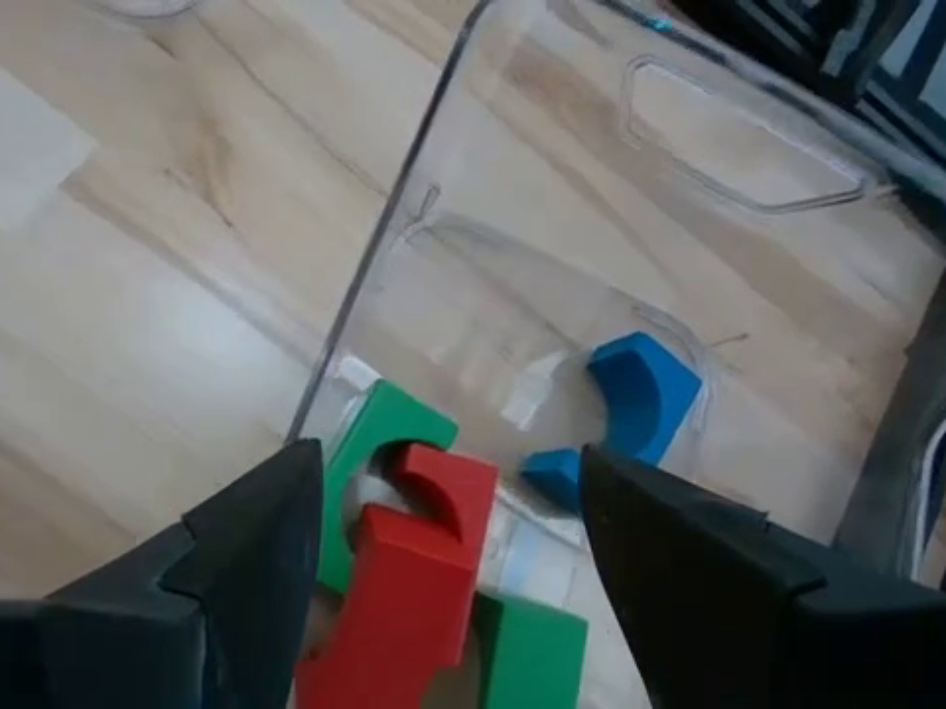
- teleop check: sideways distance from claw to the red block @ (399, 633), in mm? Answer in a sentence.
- The horizontal offset in the image from the tool tip to the red block @ (399, 633) is 11 mm left.
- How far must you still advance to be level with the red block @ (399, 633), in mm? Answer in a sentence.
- Projected onto the approach axis, the distance from the fingertips to the red block @ (399, 633) comes to 41 mm.
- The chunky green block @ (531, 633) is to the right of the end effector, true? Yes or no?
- yes
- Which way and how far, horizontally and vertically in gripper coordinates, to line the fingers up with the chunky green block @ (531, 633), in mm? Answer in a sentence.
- The alignment correction needed for the chunky green block @ (531, 633) in the tool frame is 28 mm right and 90 mm down.
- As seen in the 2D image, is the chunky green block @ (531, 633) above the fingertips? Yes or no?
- No.
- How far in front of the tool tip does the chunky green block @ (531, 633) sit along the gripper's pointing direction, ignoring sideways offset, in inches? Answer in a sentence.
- Moving straight along its axis, the tool tip reaches the level of the chunky green block @ (531, 633) after 2.1 in.
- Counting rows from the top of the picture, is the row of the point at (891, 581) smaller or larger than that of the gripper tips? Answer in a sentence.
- The row number is larger for the point at (891, 581).
